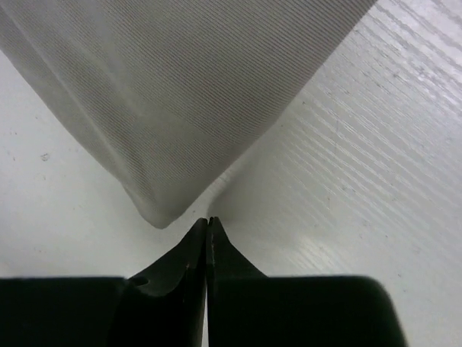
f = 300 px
forward distance from the gripper tips along the gripper's pointing direction to the cloth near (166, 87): 39 millimetres.
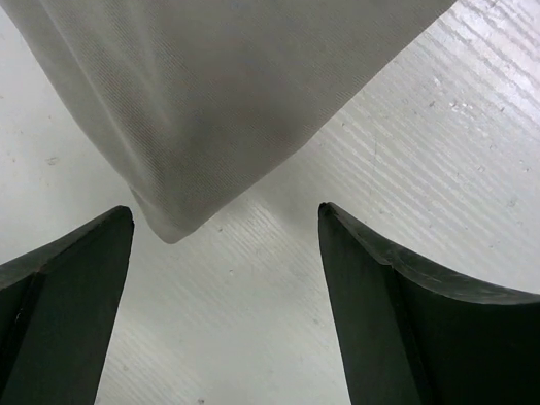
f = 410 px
forward distance from the gripper tips along the gripper's pointing direction to the cloth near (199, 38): 68 millimetres.
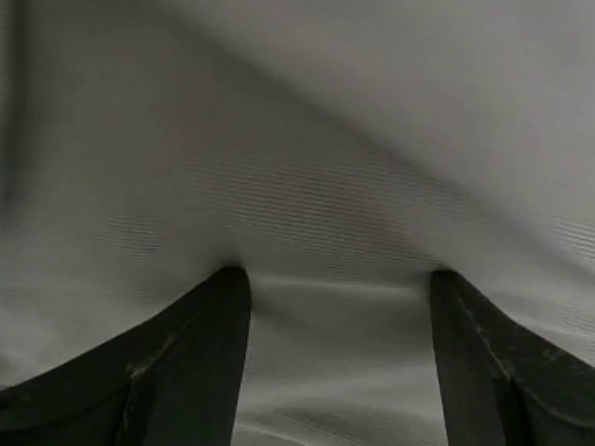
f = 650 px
forward distance from the gripper tips along the gripper's pointing direction to the cloth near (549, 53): 31 millimetres.
